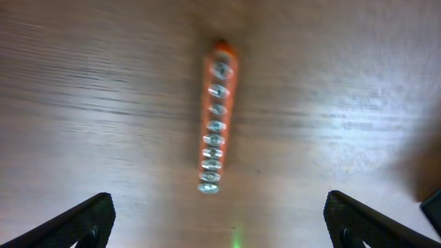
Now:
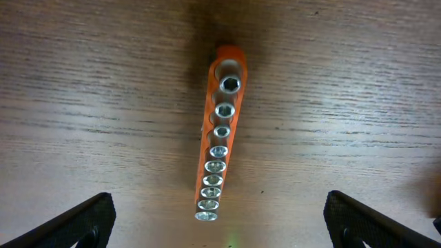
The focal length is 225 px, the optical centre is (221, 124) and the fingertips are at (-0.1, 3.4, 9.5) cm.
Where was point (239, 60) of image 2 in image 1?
[233, 56]
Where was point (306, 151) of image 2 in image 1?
[295, 133]
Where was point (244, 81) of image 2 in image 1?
[238, 73]
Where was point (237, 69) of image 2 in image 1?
[231, 63]
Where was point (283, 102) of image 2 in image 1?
[274, 90]
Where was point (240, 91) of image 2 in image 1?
[234, 81]
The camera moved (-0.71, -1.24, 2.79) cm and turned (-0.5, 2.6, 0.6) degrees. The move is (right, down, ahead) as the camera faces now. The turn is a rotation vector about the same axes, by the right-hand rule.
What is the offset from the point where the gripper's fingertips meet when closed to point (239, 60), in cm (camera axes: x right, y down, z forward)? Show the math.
Same point in image 1: (233, 56)
Lens distortion: small
Without the rotation = (233, 56) rotated by (0.5, -2.6, -0.6) degrees = (222, 54)
Disparity in x = 222 - 239 = -17 px
Pixels from centre = 222 - 221 = 1 px
Depth = (focal length * move right - pixels from centre * move ahead) / disparity = (225 * (-0.71) - 1 * 2.79) / (-17) = (-159.75 - 2.79) / (-17) = -162.54 / (-17) = 9.6 cm
Right of the camera = (x - centre x) * depth / focal length = (239 - 221) * 9.6 / 225 = 0.8 cm
Down from the camera = (y - centre y) * depth / focal length = (60 - 124) * 9.6 / 225 = -2.7 cm
Offset = (right, down, depth) - fingertips = (0.8, -2.7, 9.6) - (-0.1, 3.4, 9.5) = (0.9, -6.1, 0.1) cm
Between the fingers? no
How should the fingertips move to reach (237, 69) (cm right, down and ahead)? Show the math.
Same point in image 1: (231, 63)
Lens distortion: small
Without the rotation = (231, 63) rotated by (0.5, -2.6, -0.6) degrees = (220, 61)
Disparity in x = 220 - 237 = -17 px
Pixels from centre = 220 - 221 = -1 px
Depth = (focal length * move right - pixels from centre * move ahead) / disparity = (225 * (-0.71) - (-1) * 2.79) / (-17) = (-159.75 - (-2.79)) / (-17) = -156.96 / (-17) = 9.2 cm
Right of the camera = (x - centre x) * depth / focal length = (237 - 221) * 9.2 / 225 = 0.7 cm
Down from the camera = (y - centre y) * depth / focal length = (69 - 124) * 9.2 / 225 = -2.2 cm
Offset = (right, down, depth) - fingertips = (0.7, -2.2, 9.2) - (-0.1, 3.4, 9.5) = (0.8, -5.6, -0.3) cm
Between the fingers? no
